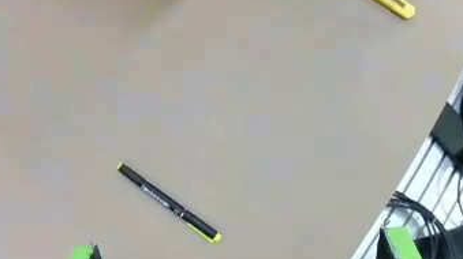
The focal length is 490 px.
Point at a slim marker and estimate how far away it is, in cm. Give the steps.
Location: (170, 203)
Edges: (118, 165), (218, 240)
Size in the image = √((218 - 118)² + (240 - 165)²) = 125 px
Physical size ≈ 13.5 cm
Distance = focal length × physical size / size in the image = 490 × 13.5 / 125 = 52.9 cm
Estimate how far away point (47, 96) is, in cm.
54.1
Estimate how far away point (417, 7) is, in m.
0.626
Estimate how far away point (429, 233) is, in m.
0.679
